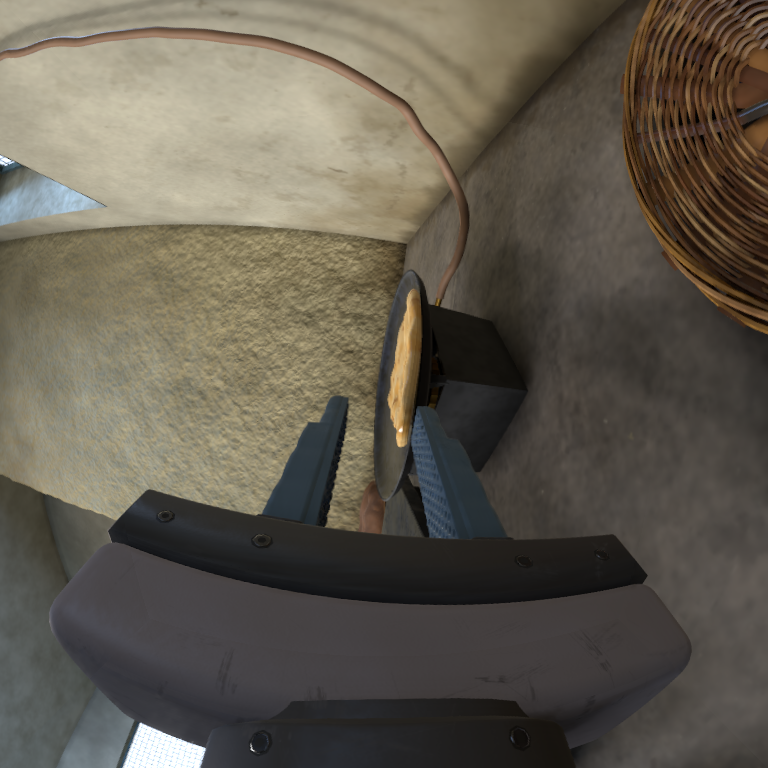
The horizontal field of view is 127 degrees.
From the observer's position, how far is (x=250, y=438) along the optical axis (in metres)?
1.226

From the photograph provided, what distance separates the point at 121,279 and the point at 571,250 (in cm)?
148.8

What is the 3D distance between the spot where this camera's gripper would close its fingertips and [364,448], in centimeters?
110.7

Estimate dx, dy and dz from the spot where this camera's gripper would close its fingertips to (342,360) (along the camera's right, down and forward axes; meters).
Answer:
(-0.146, -0.105, 1.018)

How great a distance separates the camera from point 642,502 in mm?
166

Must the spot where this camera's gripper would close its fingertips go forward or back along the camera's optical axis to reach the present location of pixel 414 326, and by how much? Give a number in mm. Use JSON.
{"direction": "forward", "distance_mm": 49}

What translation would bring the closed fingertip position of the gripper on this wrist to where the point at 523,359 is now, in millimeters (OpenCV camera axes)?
(149, -47, 139)

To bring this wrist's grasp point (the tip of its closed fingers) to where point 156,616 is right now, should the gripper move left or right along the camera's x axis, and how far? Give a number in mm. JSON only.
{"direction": "left", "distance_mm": 35}

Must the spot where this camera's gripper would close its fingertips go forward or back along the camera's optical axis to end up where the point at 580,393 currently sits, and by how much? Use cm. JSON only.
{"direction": "forward", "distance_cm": 4.0}

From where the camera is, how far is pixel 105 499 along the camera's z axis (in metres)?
1.183

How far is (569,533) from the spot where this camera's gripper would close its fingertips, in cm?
17.9

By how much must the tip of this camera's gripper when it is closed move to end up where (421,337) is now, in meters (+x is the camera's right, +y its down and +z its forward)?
(0.030, -0.056, 0.050)

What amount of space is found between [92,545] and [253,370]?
2270mm

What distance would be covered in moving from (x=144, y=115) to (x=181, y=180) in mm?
330

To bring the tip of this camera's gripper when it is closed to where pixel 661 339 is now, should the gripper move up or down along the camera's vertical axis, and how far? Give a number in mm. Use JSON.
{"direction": "up", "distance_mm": 49}

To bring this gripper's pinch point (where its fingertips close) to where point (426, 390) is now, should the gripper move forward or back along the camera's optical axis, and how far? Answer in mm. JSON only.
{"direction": "forward", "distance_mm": 76}

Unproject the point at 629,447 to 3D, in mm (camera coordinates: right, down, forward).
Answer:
(162, 42, 186)

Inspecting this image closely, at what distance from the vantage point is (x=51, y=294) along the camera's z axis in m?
1.011

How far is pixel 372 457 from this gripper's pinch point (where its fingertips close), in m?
1.119

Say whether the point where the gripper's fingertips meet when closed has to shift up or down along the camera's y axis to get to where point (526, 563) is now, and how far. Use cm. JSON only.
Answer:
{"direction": "down", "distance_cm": 1.9}
